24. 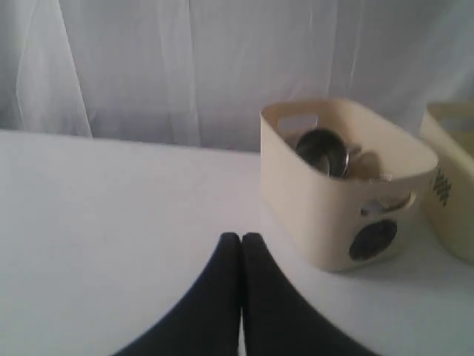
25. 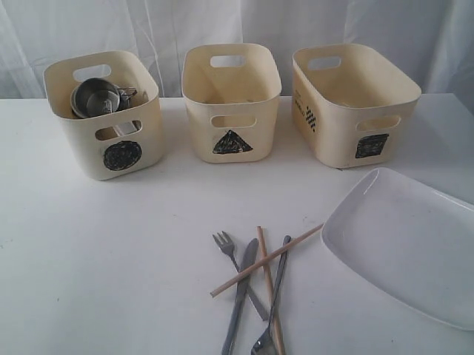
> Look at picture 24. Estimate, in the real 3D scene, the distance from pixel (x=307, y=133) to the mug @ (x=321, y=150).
3.8 centimetres
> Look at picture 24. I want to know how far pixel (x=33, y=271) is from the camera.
45.5 centimetres
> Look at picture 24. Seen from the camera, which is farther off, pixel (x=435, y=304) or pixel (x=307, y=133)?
pixel (x=307, y=133)
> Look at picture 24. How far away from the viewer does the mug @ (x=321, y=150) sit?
57.6 centimetres
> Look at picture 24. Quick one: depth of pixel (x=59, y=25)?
72.5 centimetres
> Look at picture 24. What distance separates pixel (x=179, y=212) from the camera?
58.4 centimetres
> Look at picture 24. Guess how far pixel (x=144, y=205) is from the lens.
59.5 centimetres
